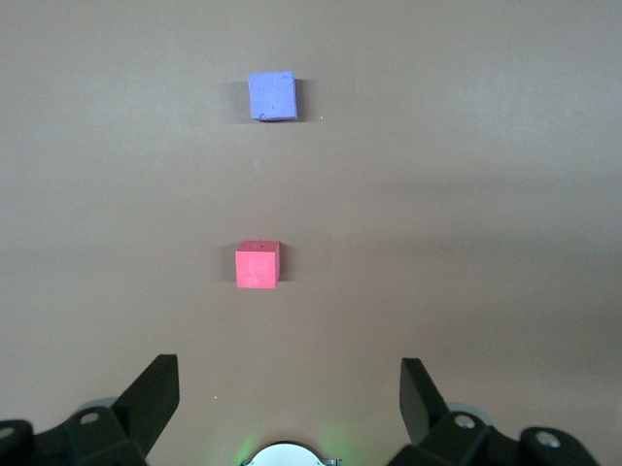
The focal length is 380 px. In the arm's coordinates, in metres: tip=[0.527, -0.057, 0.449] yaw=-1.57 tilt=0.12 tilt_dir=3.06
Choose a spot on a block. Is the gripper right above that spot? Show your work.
Block: pixel (270, 89)
Where the gripper would land: (310, 216)
Gap right in the image ≈ -0.048 m
Gap up in the image ≈ 0.186 m
Image right, in the arm's axes = (cos(yaw), sin(yaw)) = (cos(-1.57), sin(-1.57)) = (0.001, -1.000)
Image up, in the arm's axes = (-sin(yaw), cos(yaw)) = (1.000, 0.001)
Move = gap right × image right + gap up × image up = -0.048 × (0.001, -1.000) + 0.186 × (1.000, 0.001) = (0.186, 0.048) m
New position = tip + move = (0.527, -0.057) + (0.186, 0.048) = (0.713, -0.009) m
Distance to move = √(0.186² + 0.048²) = 0.192 m
Lined up (within 0.02 m)? 0.192 ≥ 0.02, so no
